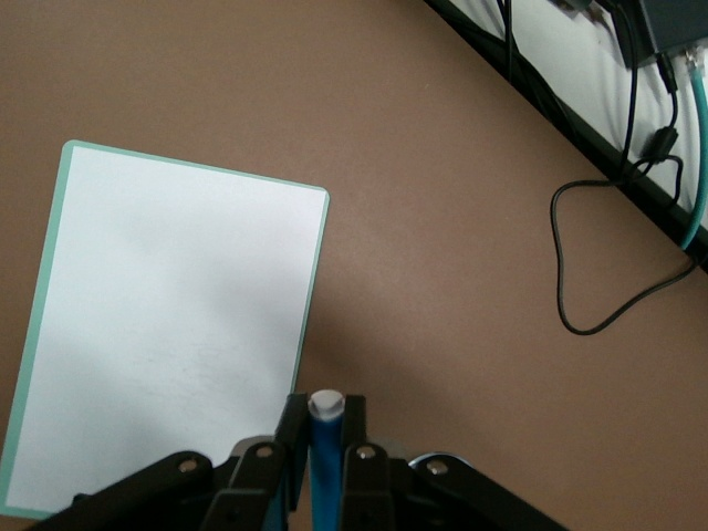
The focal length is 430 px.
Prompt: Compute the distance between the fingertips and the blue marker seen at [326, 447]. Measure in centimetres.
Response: 1.6 centimetres

